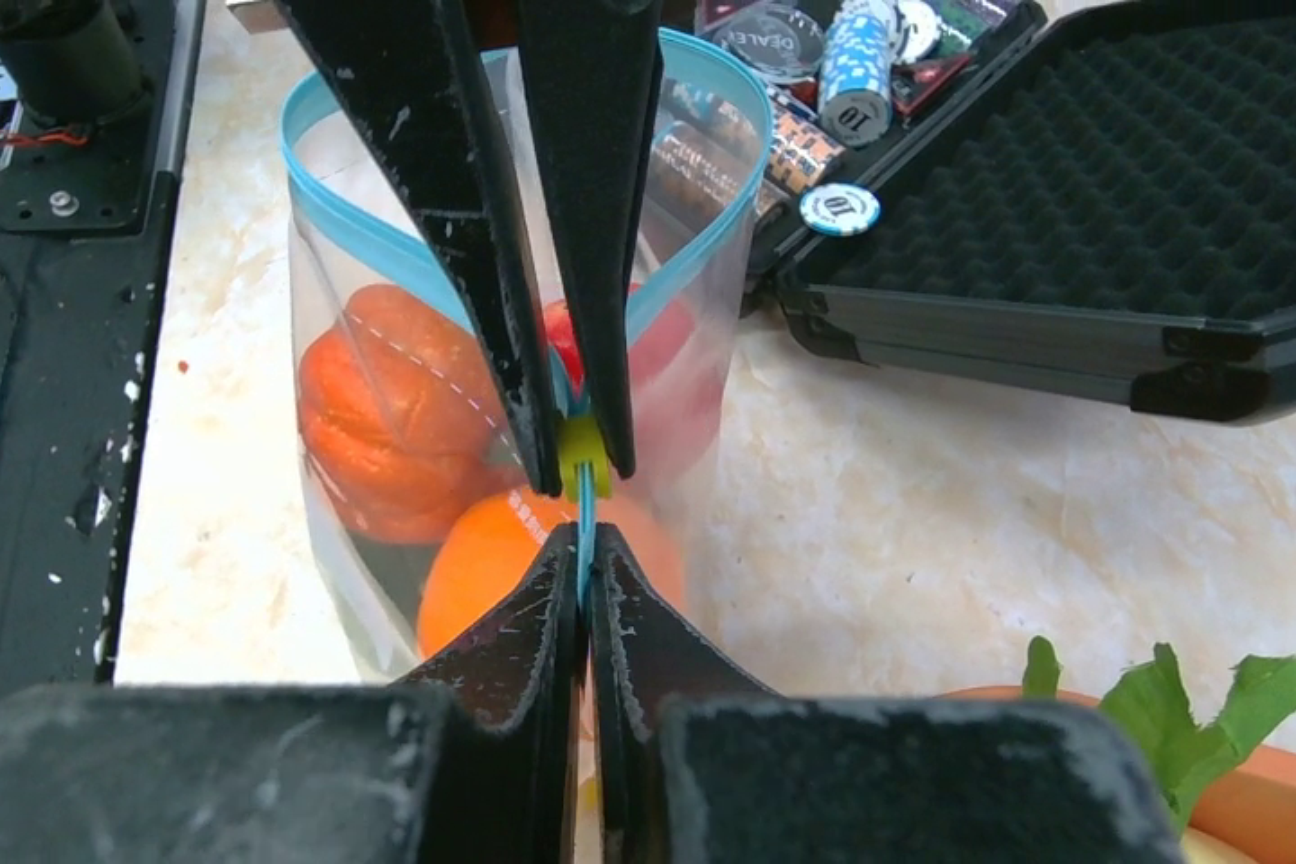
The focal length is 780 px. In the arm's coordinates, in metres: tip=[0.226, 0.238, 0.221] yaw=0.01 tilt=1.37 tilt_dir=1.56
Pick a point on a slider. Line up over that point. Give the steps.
Slider: at (578, 450)
Spot straight below the gripper: (588, 544)
Error right in the image ≈ -0.005 m
Error up in the image ≈ 0.005 m
Image right, in the arm's axes = (cos(yaw), sin(yaw)) = (cos(0.01), sin(0.01)) = (1.000, 0.010)
Image up, in the arm's axes = (-sin(yaw), cos(yaw)) = (-0.010, 1.000)
Move = error right × image right + error up × image up = -0.005 × (1.000, 0.010) + 0.005 × (-0.010, 1.000) = (-0.005, 0.005) m
New position = tip + move = (0.226, 0.238) + (-0.005, 0.005) = (0.221, 0.243) m
Length of the move = √((-0.005)² + 0.005²) = 0.007 m
Lined up already (within 0.02 m)? 0.007 < 0.02, so yes
